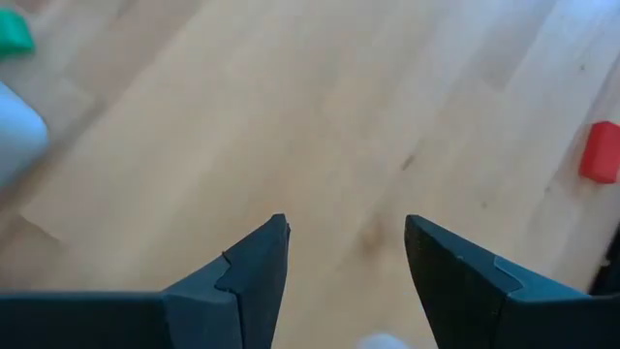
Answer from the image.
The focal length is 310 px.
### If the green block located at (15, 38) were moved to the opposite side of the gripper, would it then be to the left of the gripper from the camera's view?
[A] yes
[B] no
[B]

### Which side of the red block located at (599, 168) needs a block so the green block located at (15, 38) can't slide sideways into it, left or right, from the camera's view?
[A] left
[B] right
[A]

